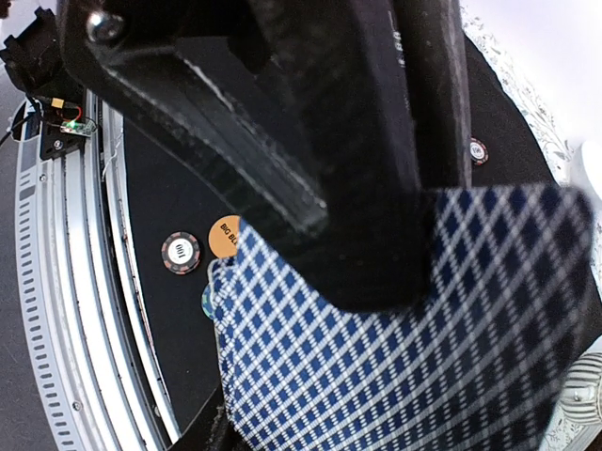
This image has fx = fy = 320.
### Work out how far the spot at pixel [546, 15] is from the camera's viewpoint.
About 37.7cm.

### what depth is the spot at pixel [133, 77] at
Roughly 4.6cm from the viewpoint.

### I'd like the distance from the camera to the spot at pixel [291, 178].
Approximately 4.8cm.

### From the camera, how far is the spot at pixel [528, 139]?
About 41.7cm from the camera.

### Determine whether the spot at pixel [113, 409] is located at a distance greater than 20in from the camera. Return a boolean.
False

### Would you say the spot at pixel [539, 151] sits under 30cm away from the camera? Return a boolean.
False

